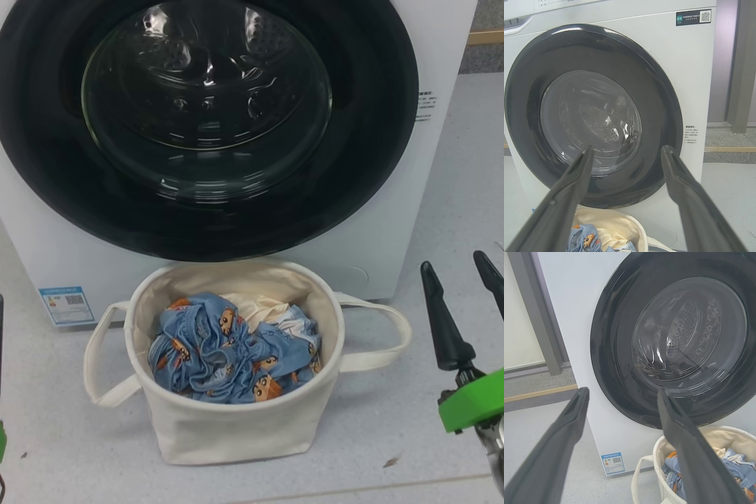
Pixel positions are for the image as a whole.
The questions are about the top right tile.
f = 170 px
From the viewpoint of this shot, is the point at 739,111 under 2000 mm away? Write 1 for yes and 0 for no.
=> 1
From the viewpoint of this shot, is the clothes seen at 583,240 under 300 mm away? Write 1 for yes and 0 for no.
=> 0
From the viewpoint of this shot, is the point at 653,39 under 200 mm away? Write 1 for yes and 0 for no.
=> 0
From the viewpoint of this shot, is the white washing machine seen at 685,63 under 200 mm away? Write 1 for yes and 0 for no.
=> 0
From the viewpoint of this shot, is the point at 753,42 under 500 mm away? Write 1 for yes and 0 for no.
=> 0
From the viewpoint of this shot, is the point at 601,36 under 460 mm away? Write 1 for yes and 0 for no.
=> 1
